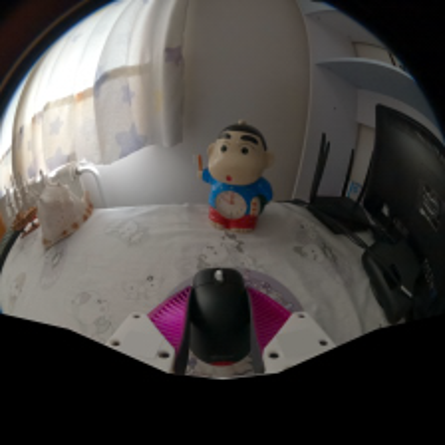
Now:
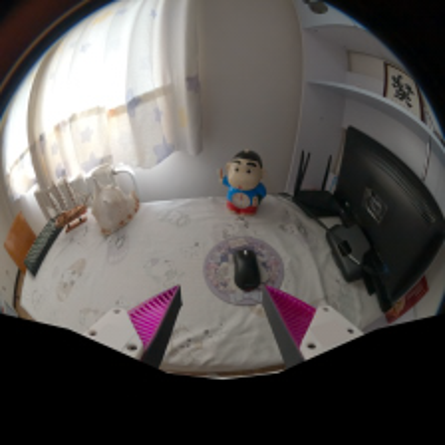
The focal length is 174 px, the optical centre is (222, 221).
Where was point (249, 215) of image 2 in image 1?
[244, 231]
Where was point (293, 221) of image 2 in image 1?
[313, 240]
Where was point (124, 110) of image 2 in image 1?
[91, 92]
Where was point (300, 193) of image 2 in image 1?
[318, 200]
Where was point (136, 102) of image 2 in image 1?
[102, 79]
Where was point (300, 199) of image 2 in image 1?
[320, 207]
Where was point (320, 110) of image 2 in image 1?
[333, 98]
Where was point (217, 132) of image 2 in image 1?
[203, 118]
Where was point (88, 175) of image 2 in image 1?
[52, 174]
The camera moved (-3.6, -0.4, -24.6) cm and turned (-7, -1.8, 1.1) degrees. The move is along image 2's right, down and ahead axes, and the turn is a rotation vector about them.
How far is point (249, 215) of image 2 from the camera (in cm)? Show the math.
Match in image 1: (244, 231)
Lens distortion: small
With the camera's turn undone = (244, 231) rotated by (7, 1.8, -1.1) degrees = (250, 209)
Disparity in y = 209 − 215 = -6 px, too small to triangulate
Estimated depth ≈ 62.7 cm
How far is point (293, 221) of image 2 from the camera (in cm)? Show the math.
Match in image 1: (313, 240)
Lens distortion: too large to triangulate
Estimated depth ≈ 61.0 cm
